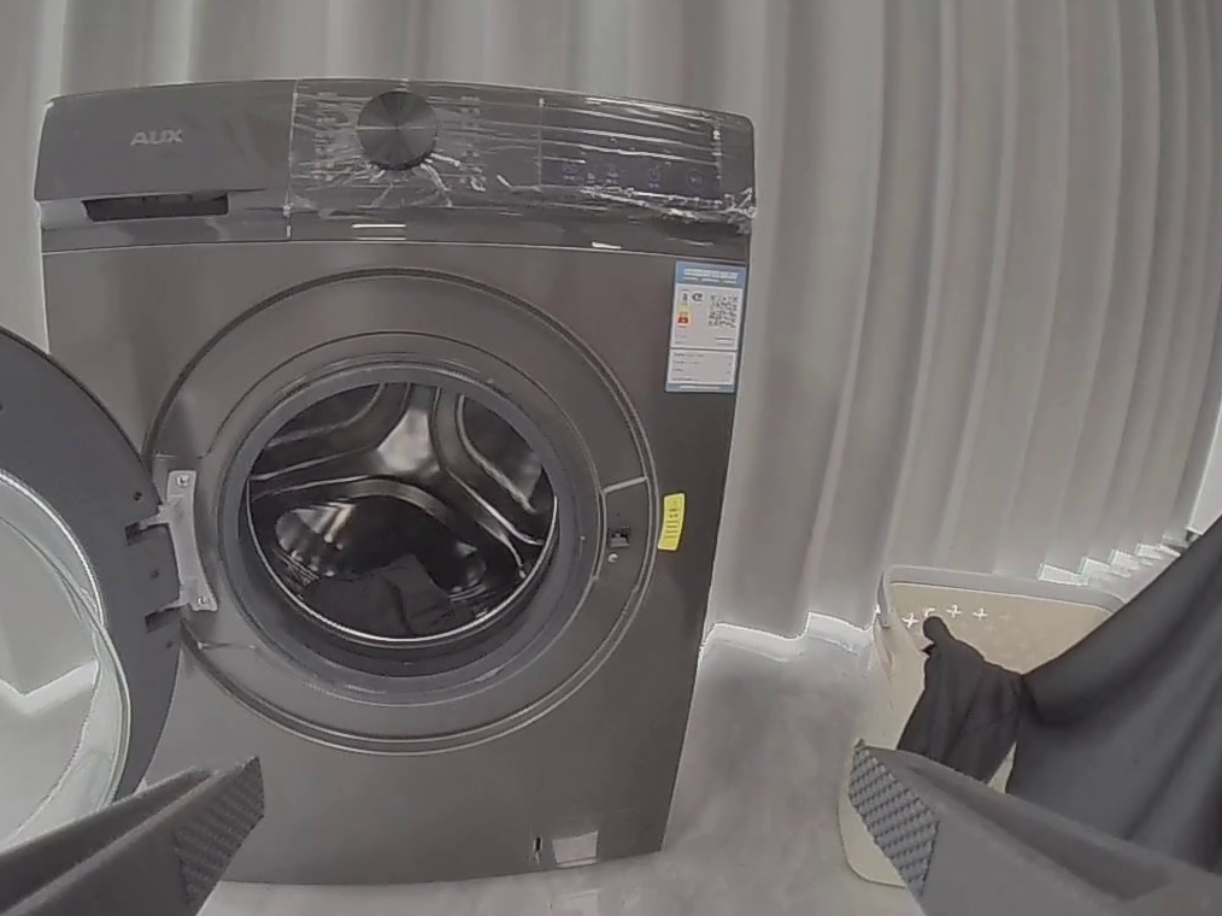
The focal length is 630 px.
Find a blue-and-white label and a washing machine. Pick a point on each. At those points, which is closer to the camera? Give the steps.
Blue-and-white label: pixel (708, 291), depth ≈ 50.9 cm
Washing machine: pixel (346, 483), depth ≈ 78.2 cm
Depths: 50.9 < 78.2
Answer: blue-and-white label
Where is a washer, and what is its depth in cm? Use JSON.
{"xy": [418, 342], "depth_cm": 48.8}
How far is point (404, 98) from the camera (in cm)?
42.1
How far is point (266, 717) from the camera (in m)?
0.55
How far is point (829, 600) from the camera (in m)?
1.24
